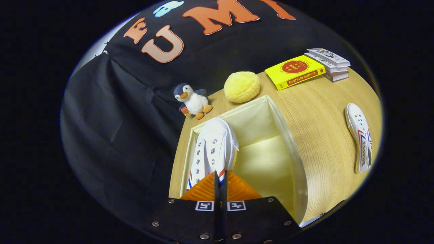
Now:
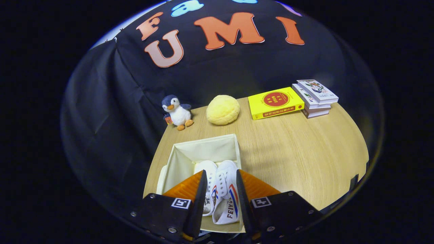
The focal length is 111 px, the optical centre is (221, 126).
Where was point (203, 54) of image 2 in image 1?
[203, 39]
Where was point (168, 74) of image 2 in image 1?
[173, 68]
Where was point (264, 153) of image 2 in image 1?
[303, 123]
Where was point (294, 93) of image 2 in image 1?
[310, 59]
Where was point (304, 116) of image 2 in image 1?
[329, 80]
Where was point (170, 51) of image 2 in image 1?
[168, 45]
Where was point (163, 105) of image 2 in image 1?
[175, 95]
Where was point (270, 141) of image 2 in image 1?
[305, 110]
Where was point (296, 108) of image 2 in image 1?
[318, 72]
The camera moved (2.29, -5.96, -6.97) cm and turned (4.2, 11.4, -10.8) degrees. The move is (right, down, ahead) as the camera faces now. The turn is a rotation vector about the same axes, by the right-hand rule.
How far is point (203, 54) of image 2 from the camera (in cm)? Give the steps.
In image 1: (203, 39)
Lens distortion: too large to triangulate
Estimated depth ≈ 53.5 cm
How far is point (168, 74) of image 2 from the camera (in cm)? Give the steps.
In image 1: (173, 68)
Lens distortion: too large to triangulate
Estimated depth ≈ 65.6 cm
